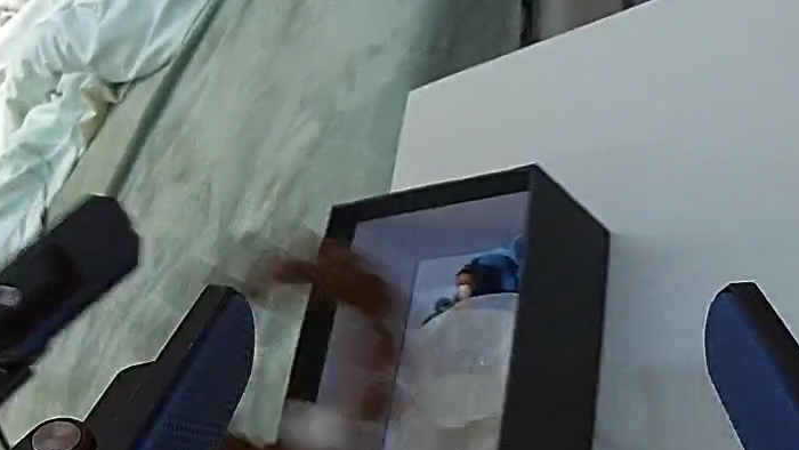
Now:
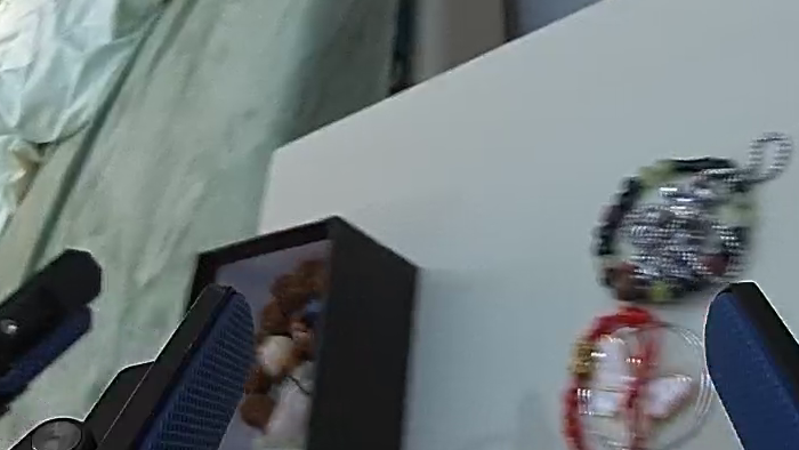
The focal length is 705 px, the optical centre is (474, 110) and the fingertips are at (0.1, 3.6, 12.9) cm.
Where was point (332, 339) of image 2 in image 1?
[530, 313]
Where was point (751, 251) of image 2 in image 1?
out of view
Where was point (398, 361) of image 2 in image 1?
[591, 342]
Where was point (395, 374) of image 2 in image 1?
[588, 357]
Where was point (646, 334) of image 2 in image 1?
out of view
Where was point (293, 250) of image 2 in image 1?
[474, 204]
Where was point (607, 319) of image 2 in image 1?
out of view
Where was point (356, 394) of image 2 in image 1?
[554, 380]
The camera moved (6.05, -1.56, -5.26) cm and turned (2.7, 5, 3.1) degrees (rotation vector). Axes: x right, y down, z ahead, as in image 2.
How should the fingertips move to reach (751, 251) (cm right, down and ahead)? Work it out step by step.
Match in image 1: out of view, so can't triangulate
Depth ≈ 23.9 cm
Right of the camera ≈ 10.1 cm
Down from the camera ≈ 5.1 cm
From the fingertips = (right, down, depth) − fingertips = (10.1, 5.1, 23.9) − (0.1, 3.6, 12.9) = (10.0, 1.5, 11.0) cm
Between the fingers? no
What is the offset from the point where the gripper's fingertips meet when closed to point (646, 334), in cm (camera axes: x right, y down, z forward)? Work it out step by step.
Match in image 1: out of view, so can't triangulate
Depth ≈ 24.7 cm
Right of the camera ≈ 6.4 cm
Down from the camera ≈ 8.3 cm
From the fingertips = (right, down, depth) − fingertips = (6.4, 8.3, 24.7) − (0.1, 3.6, 12.9) = (6.3, 4.7, 11.8) cm
Between the fingers? no
